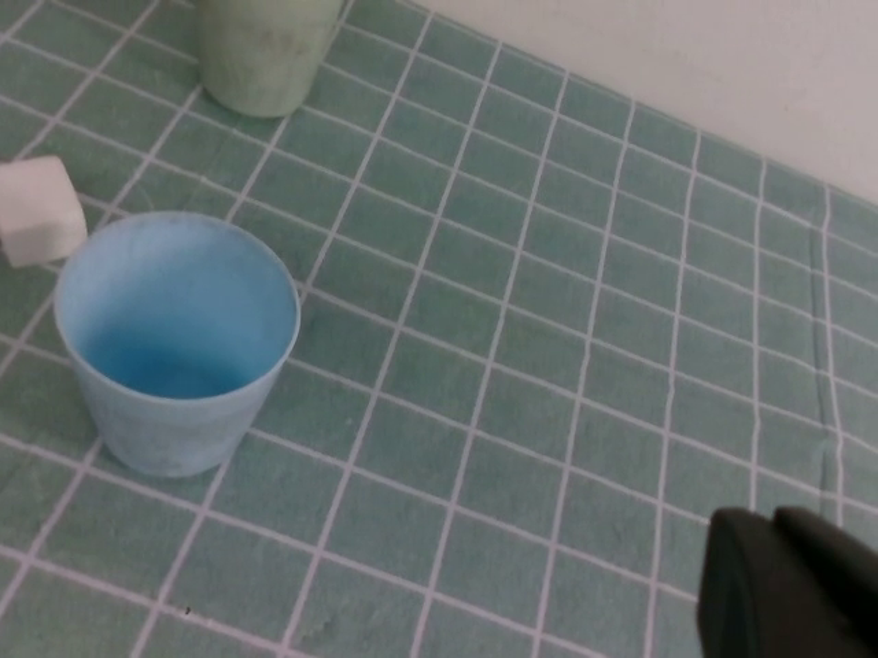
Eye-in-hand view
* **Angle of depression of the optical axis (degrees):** 51
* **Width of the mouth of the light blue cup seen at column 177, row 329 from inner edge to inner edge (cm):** 7.4
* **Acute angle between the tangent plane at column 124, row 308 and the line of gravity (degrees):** 9
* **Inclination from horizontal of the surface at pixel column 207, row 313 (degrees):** 81
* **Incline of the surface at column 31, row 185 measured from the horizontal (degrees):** 5
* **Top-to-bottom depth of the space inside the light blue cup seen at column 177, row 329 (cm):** 8.7
